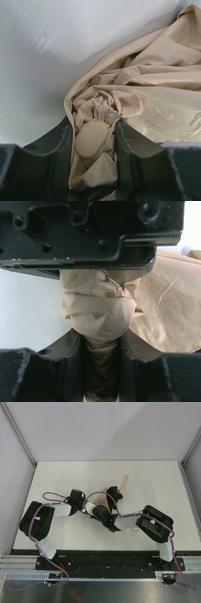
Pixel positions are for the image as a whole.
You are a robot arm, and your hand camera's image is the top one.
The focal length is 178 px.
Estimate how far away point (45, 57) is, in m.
0.105
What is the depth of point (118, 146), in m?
0.103
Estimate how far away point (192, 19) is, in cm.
17.7
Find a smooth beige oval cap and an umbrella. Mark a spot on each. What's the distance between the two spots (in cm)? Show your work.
Smooth beige oval cap: at (91, 138), depth ≈ 11.6 cm
Umbrella: at (164, 96), depth ≈ 15.1 cm
Difference across the image ≈ 6.7 cm
Depth difference = 15.1 - 11.6 = 3.5 cm
Total distance = √(difference across the image² + depth difference²) = √(6.7² + 3.5²) = 7.6 cm
